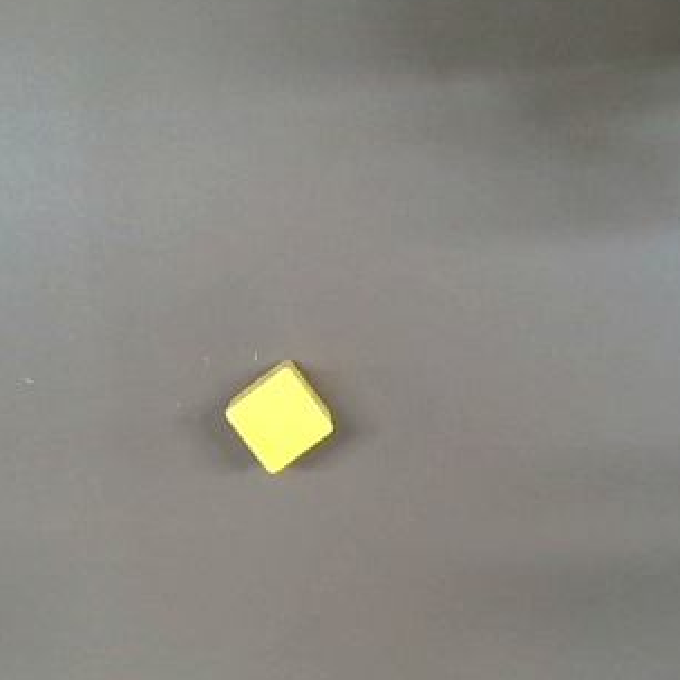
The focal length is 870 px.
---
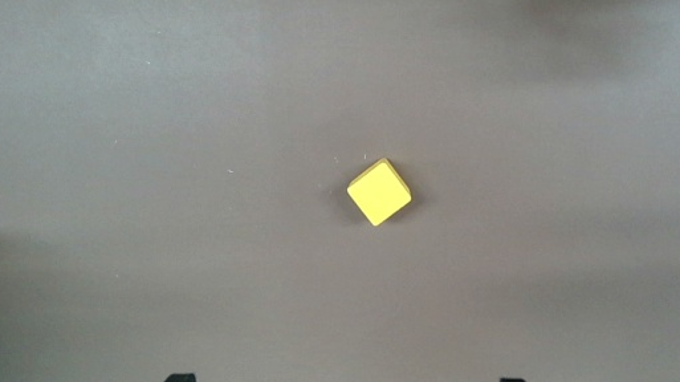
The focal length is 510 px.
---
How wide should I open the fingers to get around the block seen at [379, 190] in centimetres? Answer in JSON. {"answer_cm": 5}
